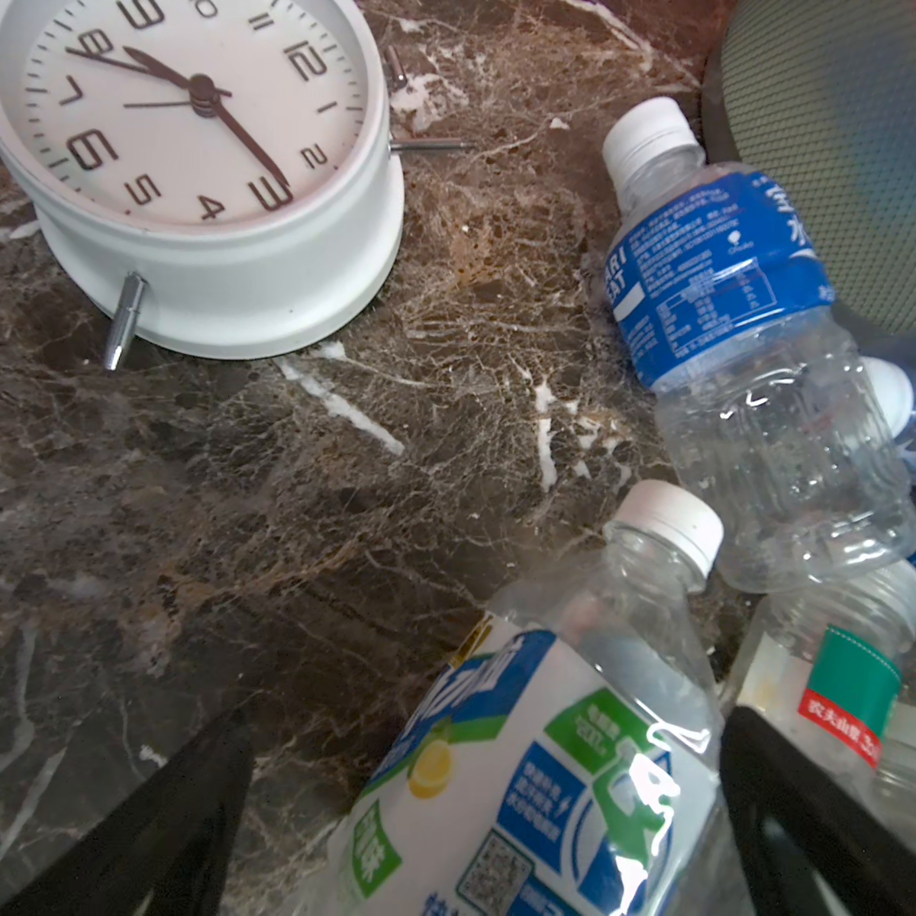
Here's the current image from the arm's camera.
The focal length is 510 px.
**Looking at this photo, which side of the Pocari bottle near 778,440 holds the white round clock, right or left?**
left

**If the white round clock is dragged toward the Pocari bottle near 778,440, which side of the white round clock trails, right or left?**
left

